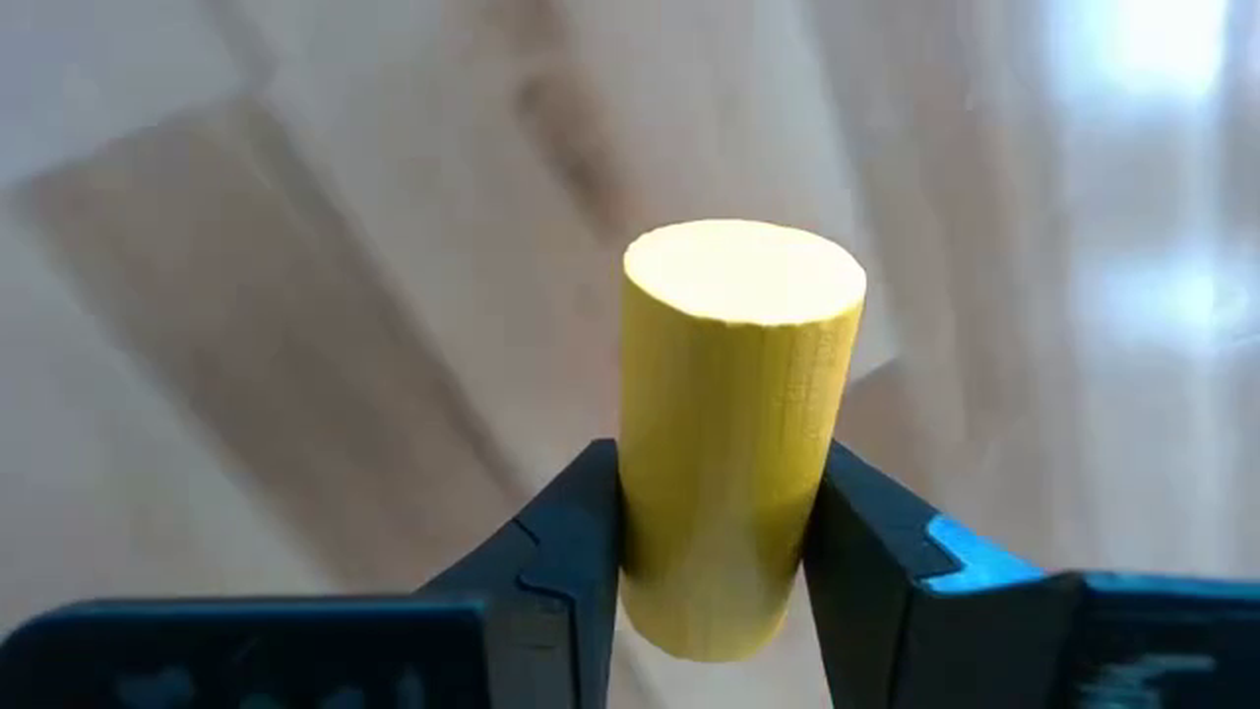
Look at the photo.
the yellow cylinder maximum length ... 6.3 centimeters
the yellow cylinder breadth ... 2.6 centimeters
